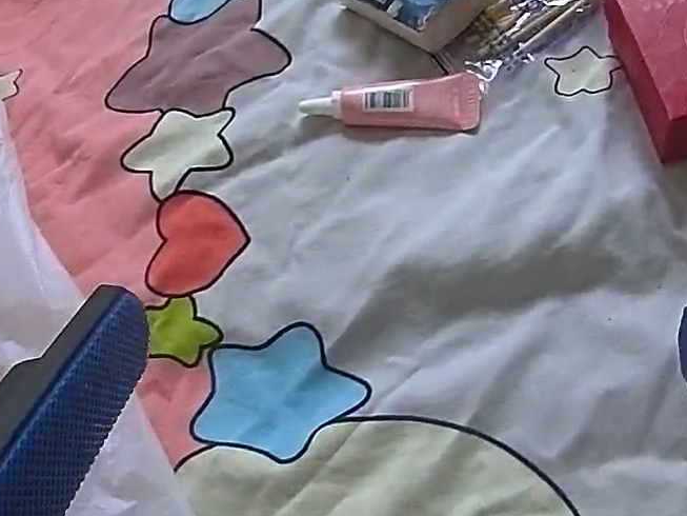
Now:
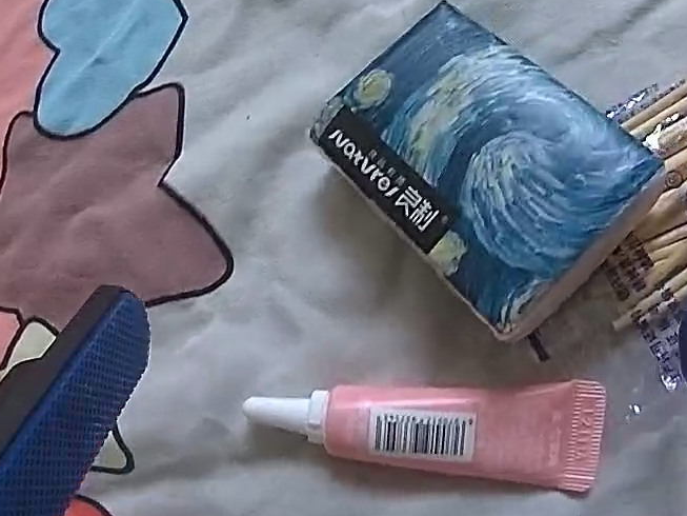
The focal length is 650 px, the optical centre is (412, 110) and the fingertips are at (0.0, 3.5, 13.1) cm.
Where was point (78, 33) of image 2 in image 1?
out of view
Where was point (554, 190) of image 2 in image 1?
out of view
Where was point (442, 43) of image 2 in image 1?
out of view
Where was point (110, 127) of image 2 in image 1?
[219, 13]
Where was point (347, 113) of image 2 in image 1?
out of view
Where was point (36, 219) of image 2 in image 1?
[173, 61]
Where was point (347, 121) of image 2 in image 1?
out of view
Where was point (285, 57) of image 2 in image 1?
out of view
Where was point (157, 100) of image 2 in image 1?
out of view
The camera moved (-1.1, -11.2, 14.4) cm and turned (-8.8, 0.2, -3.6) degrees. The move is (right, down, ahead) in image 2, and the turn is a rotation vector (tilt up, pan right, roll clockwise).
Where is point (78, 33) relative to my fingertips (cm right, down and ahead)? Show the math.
Match in image 1: out of view, so can't triangulate
Estimated depth ≈ 18.8 cm
Right of the camera ≈ -10.7 cm
Down from the camera ≈ -2.5 cm
Offset = (right, down, depth) - fingertips = (-10.7, -2.5, 18.8) - (0.0, 3.5, 13.1) = (-10.7, -6.0, 5.7) cm
Between the fingers? no
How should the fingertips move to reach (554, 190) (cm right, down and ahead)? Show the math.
Match in image 1: out of view, so can't triangulate
Estimated depth ≈ 11.9 cm
Right of the camera = (x - centre x) * depth / focal length = (554 - 412) * 11.9 / 650 = 2.6 cm
Down from the camera = (y - centre y) * depth / focal length = (190 - 110) * 11.9 / 650 = 1.5 cm
Offset = (right, down, depth) - fingertips = (2.6, 1.5, 11.9) - (0.0, 3.5, 13.1) = (2.6, -2.0, -1.2) cm
Between the fingers? no
